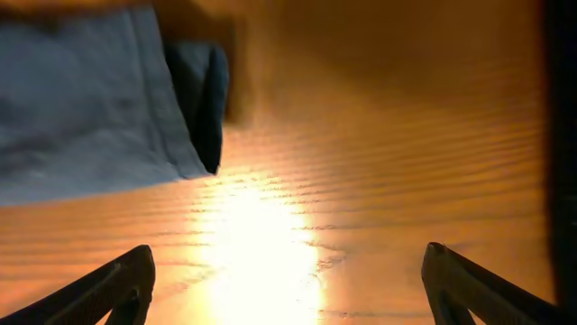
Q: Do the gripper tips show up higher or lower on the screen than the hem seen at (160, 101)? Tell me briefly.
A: The gripper tips are lower in the image.
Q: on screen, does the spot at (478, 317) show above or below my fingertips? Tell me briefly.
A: The spot at (478, 317) appears below the fingertips in the photo.
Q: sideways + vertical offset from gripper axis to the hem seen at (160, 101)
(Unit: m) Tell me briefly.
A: The gripper should go 0.071 m left and 0.034 m up.
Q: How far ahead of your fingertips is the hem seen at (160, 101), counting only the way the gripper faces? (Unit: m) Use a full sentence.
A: The remaining forward travel before the fingers are even with the hem seen at (160, 101) is 0.091 m.
